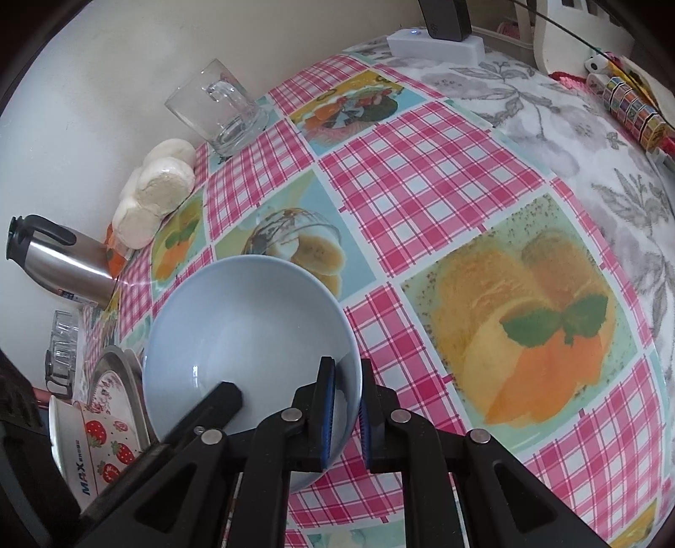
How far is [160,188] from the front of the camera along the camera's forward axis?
0.800 feet

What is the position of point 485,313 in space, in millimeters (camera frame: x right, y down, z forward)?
(74, 8, 119)

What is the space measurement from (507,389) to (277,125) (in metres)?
0.323

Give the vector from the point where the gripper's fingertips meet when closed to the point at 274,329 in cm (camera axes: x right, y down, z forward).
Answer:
(-3.9, -1.8, 1.2)

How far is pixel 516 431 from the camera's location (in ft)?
0.313

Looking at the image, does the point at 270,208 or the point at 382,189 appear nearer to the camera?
the point at 382,189

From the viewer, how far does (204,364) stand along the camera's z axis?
0.137m

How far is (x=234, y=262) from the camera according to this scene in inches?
5.02

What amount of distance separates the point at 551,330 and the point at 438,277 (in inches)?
2.77

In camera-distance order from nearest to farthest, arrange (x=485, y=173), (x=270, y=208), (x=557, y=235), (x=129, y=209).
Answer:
(x=557, y=235)
(x=485, y=173)
(x=270, y=208)
(x=129, y=209)

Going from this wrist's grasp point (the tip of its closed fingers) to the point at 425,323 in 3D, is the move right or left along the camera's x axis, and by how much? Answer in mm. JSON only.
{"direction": "right", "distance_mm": 43}

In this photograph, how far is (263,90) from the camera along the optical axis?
31.3 cm

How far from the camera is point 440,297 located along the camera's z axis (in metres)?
0.130

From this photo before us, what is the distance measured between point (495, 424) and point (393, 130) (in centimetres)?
21.4

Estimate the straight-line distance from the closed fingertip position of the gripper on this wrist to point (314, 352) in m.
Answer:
0.018

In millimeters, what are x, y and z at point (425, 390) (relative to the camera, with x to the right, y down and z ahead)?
(42, 47, 121)

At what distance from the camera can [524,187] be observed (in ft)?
0.405

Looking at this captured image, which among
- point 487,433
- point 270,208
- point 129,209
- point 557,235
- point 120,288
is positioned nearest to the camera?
point 487,433

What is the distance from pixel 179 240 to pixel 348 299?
225 millimetres

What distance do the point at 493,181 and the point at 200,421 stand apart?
0.700ft

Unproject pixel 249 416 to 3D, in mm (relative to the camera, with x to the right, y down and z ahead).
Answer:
(-54, 70, 133)

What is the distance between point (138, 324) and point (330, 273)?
27.6 centimetres

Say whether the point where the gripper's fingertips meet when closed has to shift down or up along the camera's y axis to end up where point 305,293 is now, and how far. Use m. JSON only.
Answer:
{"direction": "up", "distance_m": 0.038}

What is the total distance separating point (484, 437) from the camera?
0.061m

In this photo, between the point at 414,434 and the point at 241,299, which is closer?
the point at 414,434

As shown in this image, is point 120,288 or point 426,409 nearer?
point 426,409

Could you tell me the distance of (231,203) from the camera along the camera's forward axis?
0.225m
